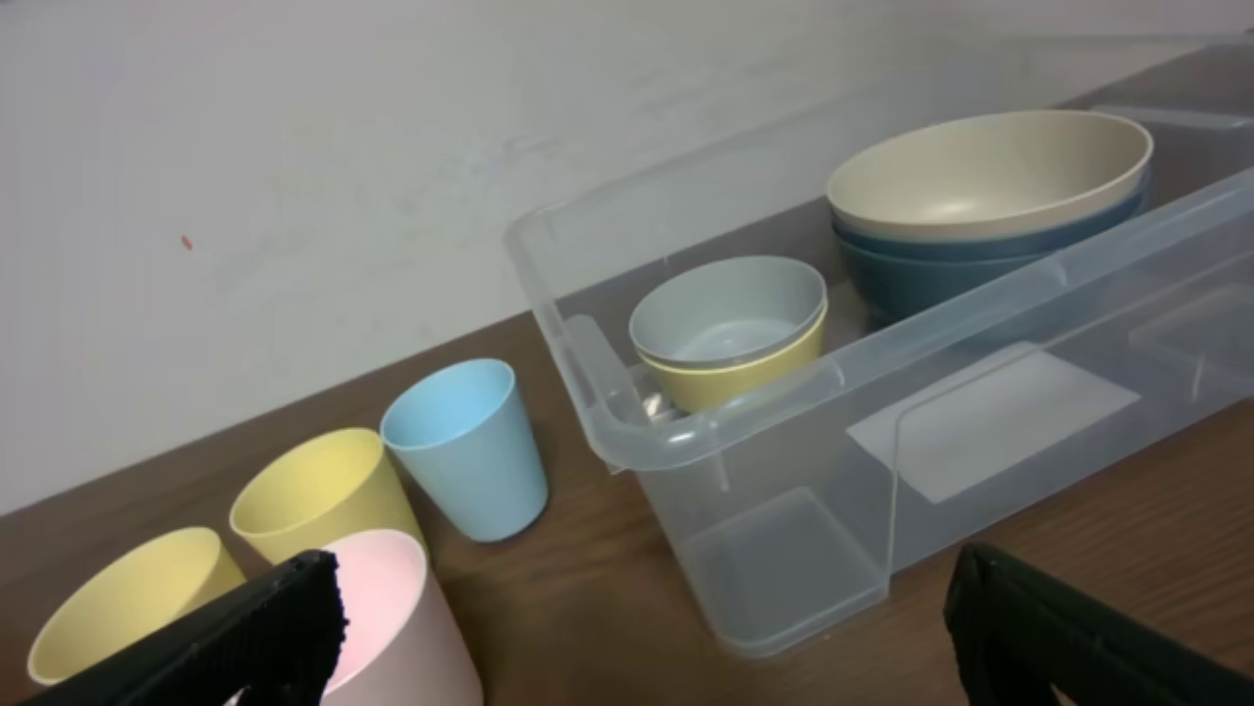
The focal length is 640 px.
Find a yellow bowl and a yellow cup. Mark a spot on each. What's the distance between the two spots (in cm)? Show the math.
Yellow bowl: at (698, 389), depth ≈ 35.7 cm
Yellow cup: at (316, 471), depth ≈ 34.7 cm
Difference in the image plane ≈ 21.5 cm
Depth difference = 35.7 - 34.7 = 1.0 cm
Total distance = √(difference in the image plane² + depth difference²) = √(21.5² + 1.0²) = 21.5 cm
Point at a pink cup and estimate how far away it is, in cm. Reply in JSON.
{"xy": [406, 665], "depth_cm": 21.9}
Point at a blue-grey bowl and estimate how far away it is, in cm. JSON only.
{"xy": [1012, 244], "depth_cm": 31.1}
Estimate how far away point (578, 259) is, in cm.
42.6
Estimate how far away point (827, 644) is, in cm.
25.8
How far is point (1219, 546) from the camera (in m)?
0.247
